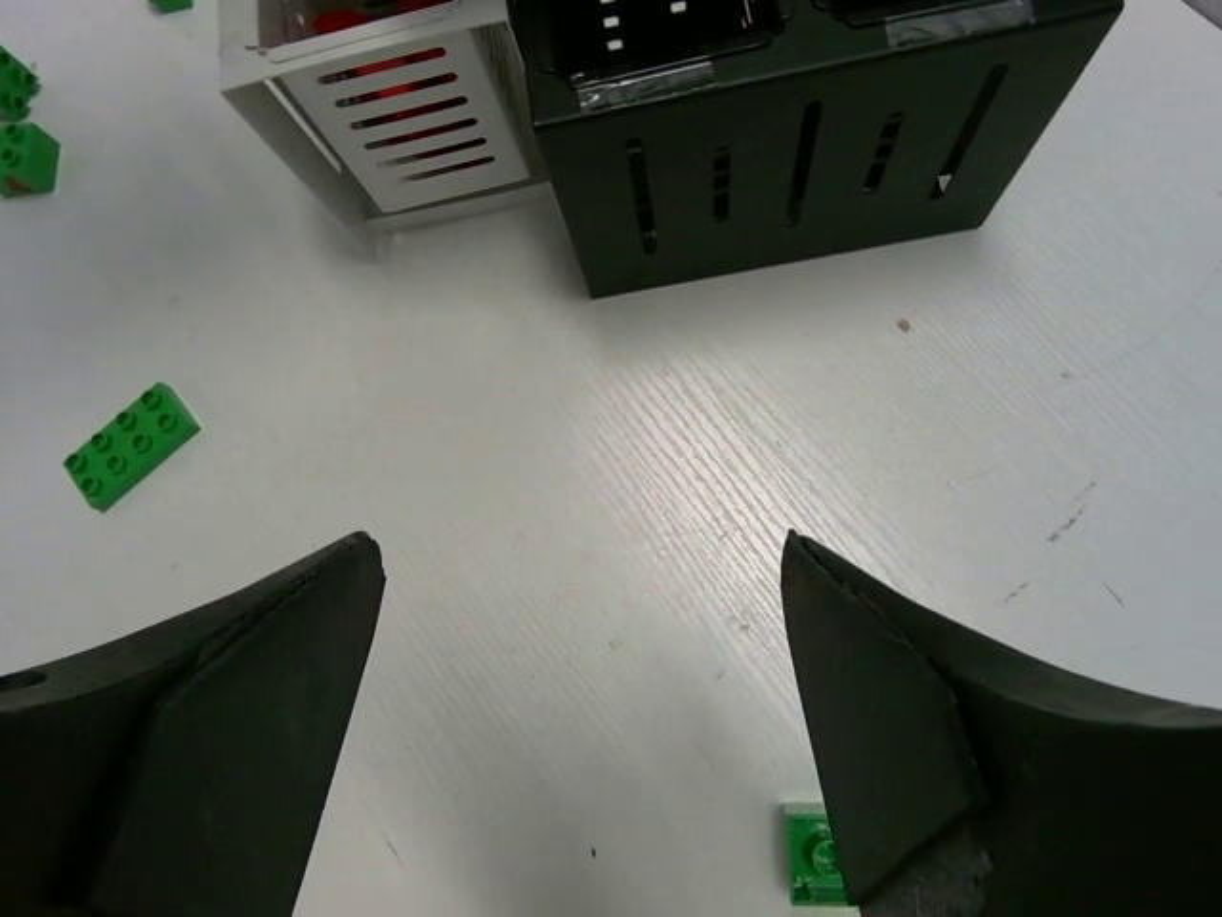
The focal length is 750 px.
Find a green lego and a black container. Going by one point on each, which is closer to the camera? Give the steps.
Green lego: pixel (146, 434), depth ≈ 37.3 cm
Black container: pixel (722, 134), depth ≈ 26.0 cm
Depths: 26.0 < 37.3
Closer to the camera: black container
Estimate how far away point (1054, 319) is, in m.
0.34
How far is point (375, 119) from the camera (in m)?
0.30
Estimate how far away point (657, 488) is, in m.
0.34
